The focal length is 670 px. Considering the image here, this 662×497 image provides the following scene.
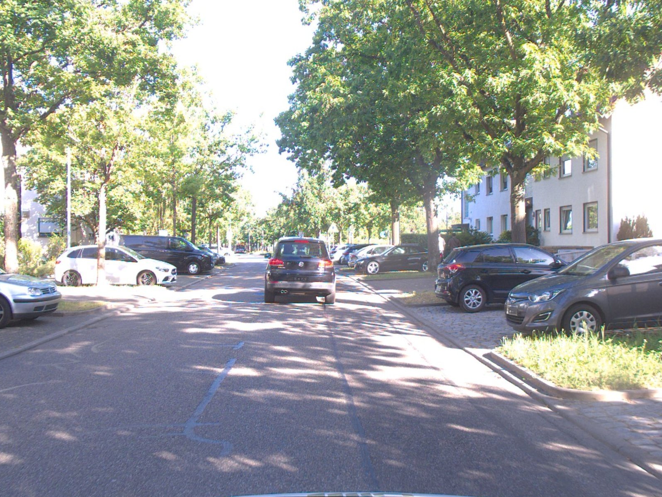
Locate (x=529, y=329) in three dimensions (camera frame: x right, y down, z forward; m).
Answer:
(3.13, 1.22, 10.57)

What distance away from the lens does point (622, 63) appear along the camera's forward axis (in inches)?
348

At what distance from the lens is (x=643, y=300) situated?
10.2 meters

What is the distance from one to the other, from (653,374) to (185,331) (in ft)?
24.4

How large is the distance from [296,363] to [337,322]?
456 cm

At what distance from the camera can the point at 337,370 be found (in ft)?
26.5

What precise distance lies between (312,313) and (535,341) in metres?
6.03

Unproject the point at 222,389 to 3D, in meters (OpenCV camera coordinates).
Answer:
(-1.12, 1.40, 6.92)

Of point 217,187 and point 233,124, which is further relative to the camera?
point 233,124

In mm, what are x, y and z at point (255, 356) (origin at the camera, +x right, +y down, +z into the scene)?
(-1005, 1373, 8905)

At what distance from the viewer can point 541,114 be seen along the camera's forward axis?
1857cm

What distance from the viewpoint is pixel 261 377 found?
7.59 metres

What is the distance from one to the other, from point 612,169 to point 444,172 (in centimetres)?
762

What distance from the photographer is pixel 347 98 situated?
22.1 metres

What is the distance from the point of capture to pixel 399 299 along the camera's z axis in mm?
18839

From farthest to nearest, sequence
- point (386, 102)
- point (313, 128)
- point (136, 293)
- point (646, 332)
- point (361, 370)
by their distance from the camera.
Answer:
point (313, 128) → point (136, 293) → point (386, 102) → point (646, 332) → point (361, 370)

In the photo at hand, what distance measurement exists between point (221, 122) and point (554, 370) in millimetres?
39831

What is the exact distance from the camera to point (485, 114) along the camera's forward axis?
62.3 feet

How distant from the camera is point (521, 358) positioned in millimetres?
8724

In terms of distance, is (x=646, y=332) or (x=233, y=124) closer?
(x=646, y=332)

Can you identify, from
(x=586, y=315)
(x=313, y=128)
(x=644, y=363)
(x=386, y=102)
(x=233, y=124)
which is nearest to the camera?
(x=644, y=363)

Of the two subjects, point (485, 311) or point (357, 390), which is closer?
point (357, 390)

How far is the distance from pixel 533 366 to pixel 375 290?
48.7ft
